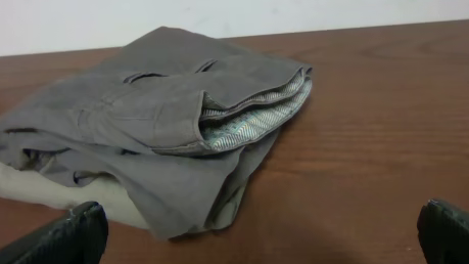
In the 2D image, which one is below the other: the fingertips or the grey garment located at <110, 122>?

the fingertips

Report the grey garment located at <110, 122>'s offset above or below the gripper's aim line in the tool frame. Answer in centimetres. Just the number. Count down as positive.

5.4

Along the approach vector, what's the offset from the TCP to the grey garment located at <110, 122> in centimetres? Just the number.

15.0

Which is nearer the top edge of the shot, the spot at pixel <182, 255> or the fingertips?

the fingertips

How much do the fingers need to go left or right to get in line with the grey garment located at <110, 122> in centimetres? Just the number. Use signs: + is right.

-11.7

